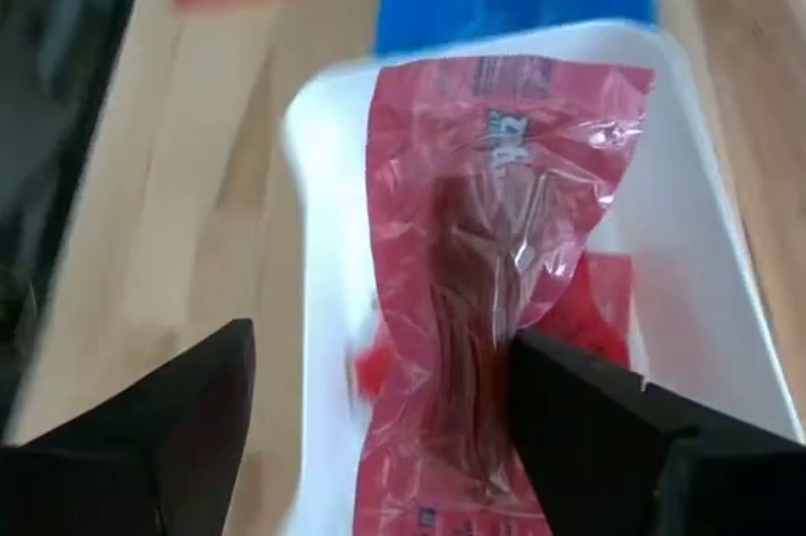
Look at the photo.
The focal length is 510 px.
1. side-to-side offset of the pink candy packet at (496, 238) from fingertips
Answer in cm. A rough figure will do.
right by 2 cm
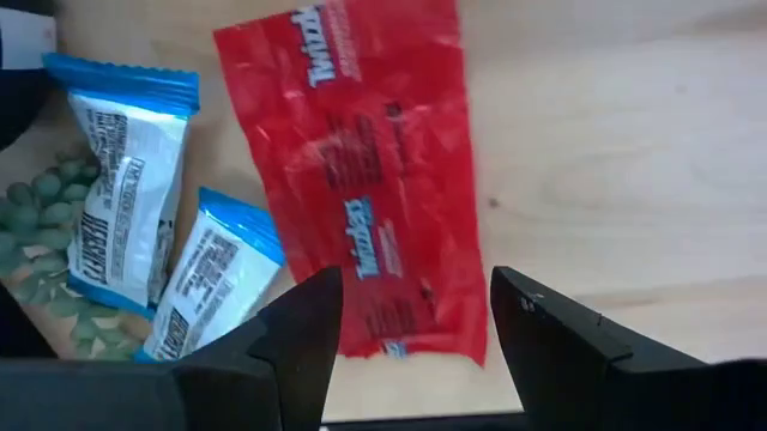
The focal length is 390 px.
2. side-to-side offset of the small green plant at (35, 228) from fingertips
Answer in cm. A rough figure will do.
left by 11 cm
